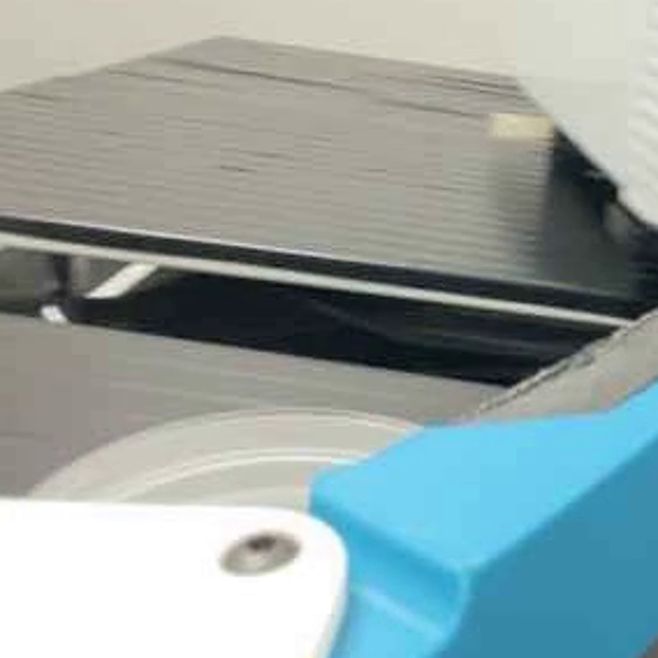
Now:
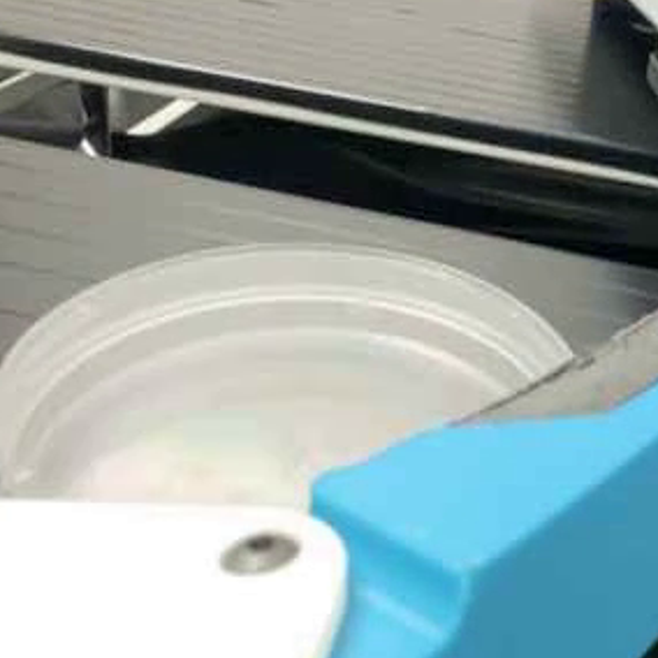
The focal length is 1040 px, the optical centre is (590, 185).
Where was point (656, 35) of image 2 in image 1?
[611, 183]
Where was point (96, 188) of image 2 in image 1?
[101, 357]
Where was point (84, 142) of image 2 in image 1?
[46, 309]
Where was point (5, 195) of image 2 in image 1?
[18, 368]
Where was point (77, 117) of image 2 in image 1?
[38, 285]
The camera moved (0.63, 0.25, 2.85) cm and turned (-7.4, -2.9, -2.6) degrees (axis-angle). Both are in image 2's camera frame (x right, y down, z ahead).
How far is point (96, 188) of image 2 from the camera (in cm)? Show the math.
Same point in image 1: (101, 357)
Lens distortion: small
Corrected for the turn = (101, 357) rotated by (7.4, 2.9, 2.6) degrees = (165, 199)
Shift in x = 165 - 96 = 69 px
Pixels from centre = 165 - 590 = -425 px
Depth = (focal length × move right - pixels from centre × move ahead) / shift = (1040 × 0.63 - (-425) × 2.85) / 69 = (655.2 - (-1211.25)) / 69 = 1866.45 / 69 = 27.1 cm
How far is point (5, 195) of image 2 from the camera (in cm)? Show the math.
Same point in image 1: (18, 368)
Lens distortion: small
Corrected for the turn = (18, 368) rotated by (7.4, 2.9, 2.6) degrees = (87, 205)
Shift in x = 87 - 5 = 82 px
Pixels from centre = 87 - 590 = -503 px
Depth = (focal length × move right - pixels from centre × move ahead) / shift = (1040 × 0.63 - (-503) × 2.85) / 82 = (655.2 - (-1433.55)) / 82 = 2088.75 / 82 = 25.5 cm
